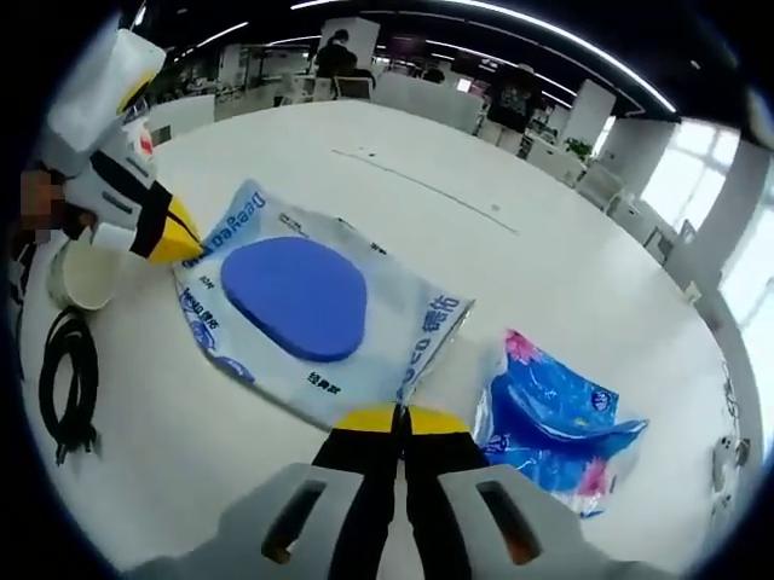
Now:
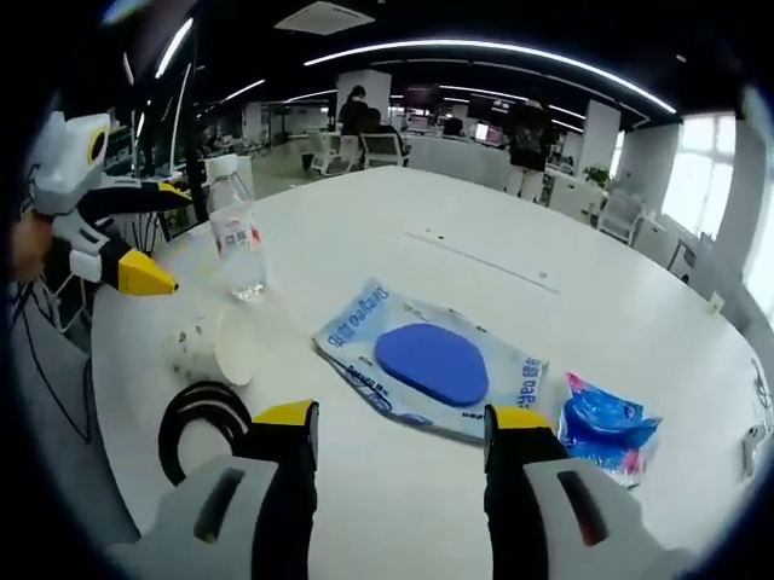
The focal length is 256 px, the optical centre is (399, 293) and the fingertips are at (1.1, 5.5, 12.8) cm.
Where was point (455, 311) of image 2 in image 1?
[346, 222]
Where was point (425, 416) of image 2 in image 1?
[247, 366]
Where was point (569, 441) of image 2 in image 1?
[496, 443]
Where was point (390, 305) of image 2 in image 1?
[264, 216]
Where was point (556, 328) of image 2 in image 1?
[501, 268]
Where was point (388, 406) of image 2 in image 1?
[211, 342]
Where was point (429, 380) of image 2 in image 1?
[273, 312]
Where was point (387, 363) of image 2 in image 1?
[230, 285]
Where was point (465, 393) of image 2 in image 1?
[324, 340]
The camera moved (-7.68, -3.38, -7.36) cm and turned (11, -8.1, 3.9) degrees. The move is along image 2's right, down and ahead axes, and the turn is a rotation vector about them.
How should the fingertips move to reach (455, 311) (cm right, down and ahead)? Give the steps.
Match in image 1: (346, 222)
Lens distortion: small
Corrected for the turn = (346, 222) rotated by (-11, 8.1, -3.9) degrees = (381, 276)
Parallax in x = 381 - 455 = -74 px
Pixels from centre = 381 - 399 = -18 px
Depth = (focal length * move right - pixels from centre * move ahead) / parallax = (256 * (-7.68) - (-18) * (-7.36)) / (-74) = (-1966.08 - 132.48) / (-74) = -2098.56 / (-74) = 28.4 cm
Right of the camera ~ 6.4 cm
Down from the camera ~ 2.0 cm
Offset = (right, down, depth) - fingertips = (6.4, 2.0, 28.4) - (1.1, 5.5, 12.8) = (5.3, -3.5, 15.6) cm
Between the fingers? no
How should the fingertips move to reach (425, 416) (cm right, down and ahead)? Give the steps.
Match in image 1: (247, 366)
Lens distortion: too large to triangulate
Estimated depth ~ 18.4 cm
Right of the camera ~ 2.0 cm
Down from the camera ~ 9.6 cm
Offset = (right, down, depth) - fingertips = (2.0, 9.6, 18.4) - (1.1, 5.5, 12.8) = (0.9, 4.1, 5.6) cm
Between the fingers? no
